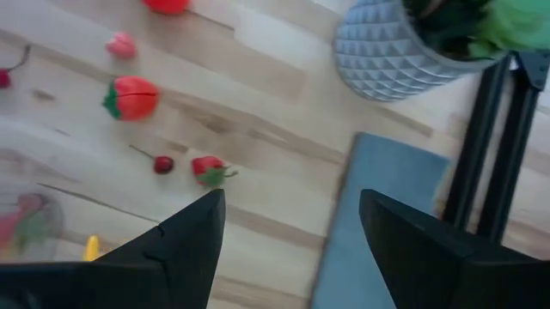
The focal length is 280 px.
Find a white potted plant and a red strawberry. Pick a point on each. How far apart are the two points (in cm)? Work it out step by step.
White potted plant: at (411, 43), depth ≈ 22.4 cm
Red strawberry: at (209, 167), depth ≈ 27.8 cm
Difference in the image plane ≈ 20.3 cm
Depth difference = 27.8 − 22.4 = 5.4 cm
Straight-line distance = √(difference in the image plane² + depth difference²) = √(20.3² + 5.4²) = 21.0 cm
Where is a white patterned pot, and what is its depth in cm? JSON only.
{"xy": [390, 68], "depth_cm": 26.2}
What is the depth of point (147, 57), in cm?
30.4
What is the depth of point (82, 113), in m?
0.289
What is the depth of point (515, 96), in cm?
38.3
